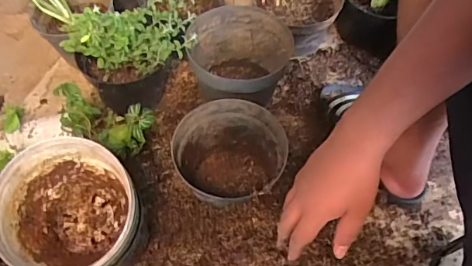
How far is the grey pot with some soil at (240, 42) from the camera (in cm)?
84.8
